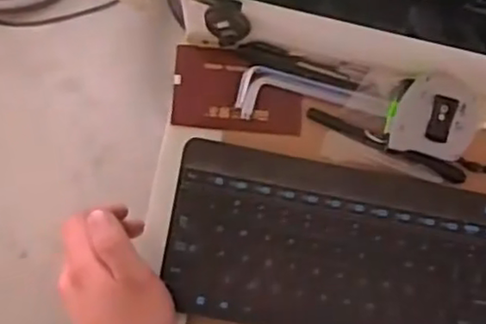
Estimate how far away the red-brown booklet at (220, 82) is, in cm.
51.8
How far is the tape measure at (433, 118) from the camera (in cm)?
49.9
